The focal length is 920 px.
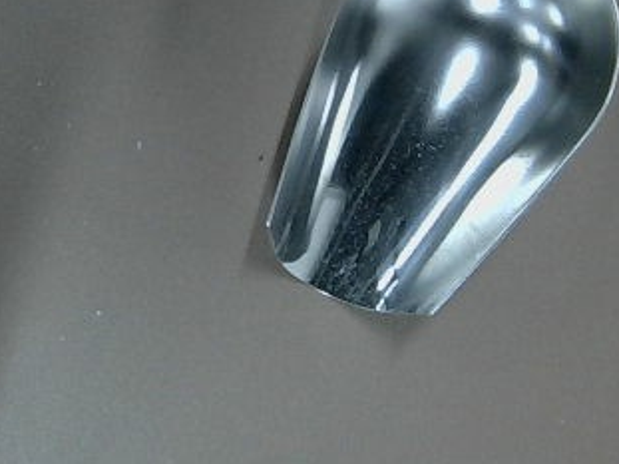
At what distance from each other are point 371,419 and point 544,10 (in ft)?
0.530

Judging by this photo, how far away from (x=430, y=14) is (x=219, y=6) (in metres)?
0.077

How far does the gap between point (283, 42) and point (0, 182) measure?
4.63 inches

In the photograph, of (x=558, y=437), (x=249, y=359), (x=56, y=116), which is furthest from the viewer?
(x=558, y=437)

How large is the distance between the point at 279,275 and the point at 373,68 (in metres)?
0.085

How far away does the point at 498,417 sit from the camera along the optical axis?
37.3 centimetres

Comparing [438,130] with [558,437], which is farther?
[558,437]

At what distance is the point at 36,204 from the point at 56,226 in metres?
0.011

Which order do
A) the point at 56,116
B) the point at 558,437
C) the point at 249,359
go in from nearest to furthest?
the point at 56,116, the point at 249,359, the point at 558,437

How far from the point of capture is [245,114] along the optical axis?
0.343m

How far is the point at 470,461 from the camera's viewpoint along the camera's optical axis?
37.2 cm

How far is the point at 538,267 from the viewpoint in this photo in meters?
0.370

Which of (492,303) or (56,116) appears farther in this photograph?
(492,303)

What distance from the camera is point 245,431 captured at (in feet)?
1.159

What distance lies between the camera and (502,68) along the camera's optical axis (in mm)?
329

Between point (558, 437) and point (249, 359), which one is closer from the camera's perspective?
point (249, 359)

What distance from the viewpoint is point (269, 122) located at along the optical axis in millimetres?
346

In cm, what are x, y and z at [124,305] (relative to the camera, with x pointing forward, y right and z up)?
(34.0, -6.9, -2.8)

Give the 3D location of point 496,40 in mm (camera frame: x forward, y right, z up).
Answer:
(327, 65, 67)

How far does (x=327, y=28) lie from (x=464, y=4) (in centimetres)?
5.2

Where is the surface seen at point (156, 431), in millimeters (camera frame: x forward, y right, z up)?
(346, -57, -74)

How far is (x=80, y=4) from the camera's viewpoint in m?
0.327

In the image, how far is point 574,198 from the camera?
37.0 centimetres
